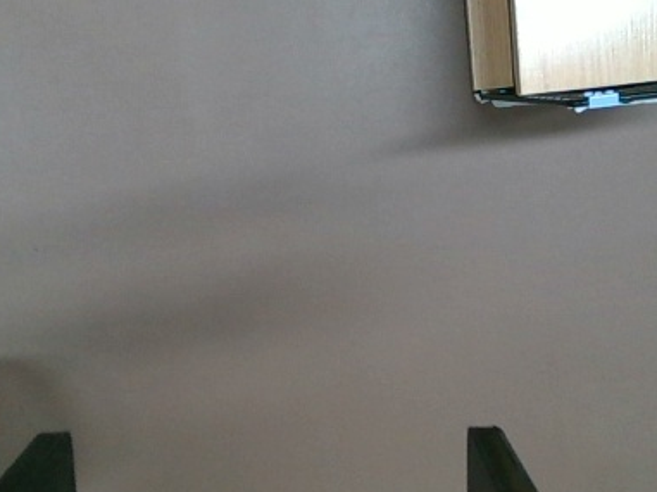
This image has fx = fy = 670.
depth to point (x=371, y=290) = 0.62 m
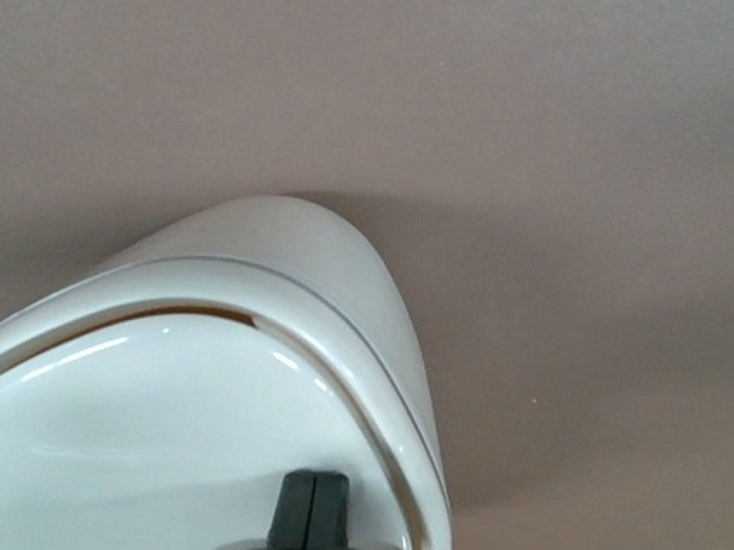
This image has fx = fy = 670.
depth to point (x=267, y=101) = 0.25 m
